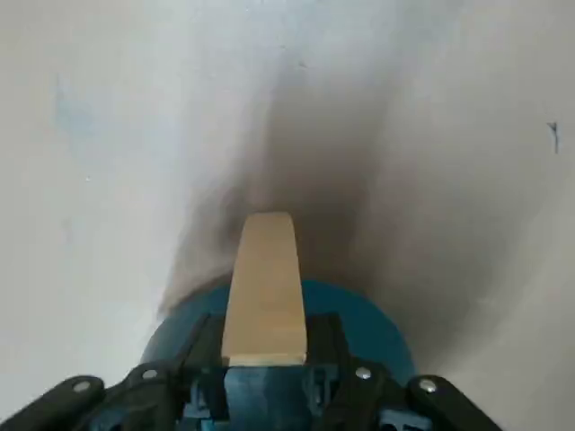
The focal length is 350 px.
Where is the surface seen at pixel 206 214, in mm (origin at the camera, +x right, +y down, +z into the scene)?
(-59, -4, 245)

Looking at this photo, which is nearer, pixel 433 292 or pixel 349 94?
pixel 349 94

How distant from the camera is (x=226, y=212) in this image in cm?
24.4

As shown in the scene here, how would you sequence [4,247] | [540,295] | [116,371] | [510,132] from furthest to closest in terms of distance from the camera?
[116,371]
[540,295]
[4,247]
[510,132]

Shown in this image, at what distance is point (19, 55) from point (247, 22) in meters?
0.134

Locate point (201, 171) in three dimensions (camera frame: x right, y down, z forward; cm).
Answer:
(-5.9, -3.1, 23.1)

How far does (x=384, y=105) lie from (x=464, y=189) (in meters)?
0.082

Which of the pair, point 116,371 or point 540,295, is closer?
point 540,295

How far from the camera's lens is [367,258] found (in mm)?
262

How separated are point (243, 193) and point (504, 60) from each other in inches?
7.05

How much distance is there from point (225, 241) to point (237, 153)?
6.7 centimetres

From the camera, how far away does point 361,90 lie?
0.688 feet

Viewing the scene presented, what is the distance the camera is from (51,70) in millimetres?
203

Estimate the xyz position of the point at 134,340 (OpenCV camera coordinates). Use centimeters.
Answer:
(-13.4, 10.4, 29.6)

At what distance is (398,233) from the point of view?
0.831ft

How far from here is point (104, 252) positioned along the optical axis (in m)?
0.258

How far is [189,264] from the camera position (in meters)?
0.263

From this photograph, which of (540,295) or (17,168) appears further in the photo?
(540,295)

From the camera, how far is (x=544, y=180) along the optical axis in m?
0.236

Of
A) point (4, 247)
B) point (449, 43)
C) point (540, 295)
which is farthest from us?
point (540, 295)

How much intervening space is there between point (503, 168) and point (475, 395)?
229 millimetres

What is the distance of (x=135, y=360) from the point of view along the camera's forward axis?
1.003 ft

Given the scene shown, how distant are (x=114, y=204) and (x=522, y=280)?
0.314 m
